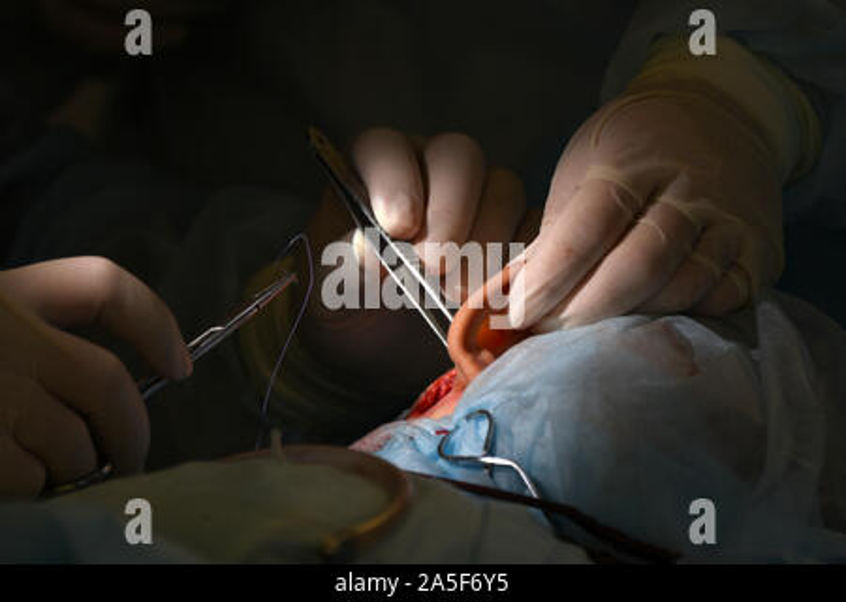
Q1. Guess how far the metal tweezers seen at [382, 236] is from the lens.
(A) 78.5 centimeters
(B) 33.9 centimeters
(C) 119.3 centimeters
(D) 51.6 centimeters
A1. (D)

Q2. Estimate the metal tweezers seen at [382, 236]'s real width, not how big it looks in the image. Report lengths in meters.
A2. 0.010 meters.

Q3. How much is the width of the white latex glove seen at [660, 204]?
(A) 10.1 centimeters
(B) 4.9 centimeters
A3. (A)

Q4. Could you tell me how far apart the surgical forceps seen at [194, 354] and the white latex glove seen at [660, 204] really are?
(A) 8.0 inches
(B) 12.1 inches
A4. (A)

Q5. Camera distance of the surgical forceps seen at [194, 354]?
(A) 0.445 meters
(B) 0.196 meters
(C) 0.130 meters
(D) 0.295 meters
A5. (A)

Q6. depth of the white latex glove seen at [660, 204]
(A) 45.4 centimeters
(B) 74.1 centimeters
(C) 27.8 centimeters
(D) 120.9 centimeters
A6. (A)

